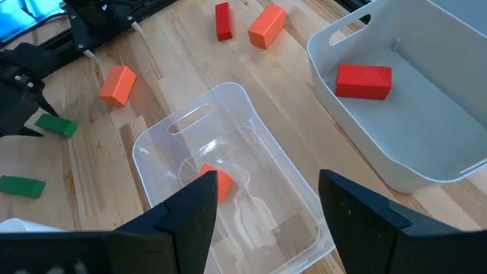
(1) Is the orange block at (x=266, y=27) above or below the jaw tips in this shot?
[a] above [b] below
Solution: a
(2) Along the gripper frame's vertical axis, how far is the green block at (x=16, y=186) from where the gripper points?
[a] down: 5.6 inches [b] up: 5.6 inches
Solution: a
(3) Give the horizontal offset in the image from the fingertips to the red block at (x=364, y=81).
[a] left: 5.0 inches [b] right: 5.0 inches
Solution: b
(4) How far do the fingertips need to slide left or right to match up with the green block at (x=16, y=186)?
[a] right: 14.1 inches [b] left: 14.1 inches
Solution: b
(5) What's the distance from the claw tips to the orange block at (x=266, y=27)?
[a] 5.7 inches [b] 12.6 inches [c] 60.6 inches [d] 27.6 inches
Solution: b
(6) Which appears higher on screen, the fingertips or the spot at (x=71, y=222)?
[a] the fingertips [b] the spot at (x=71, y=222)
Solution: a
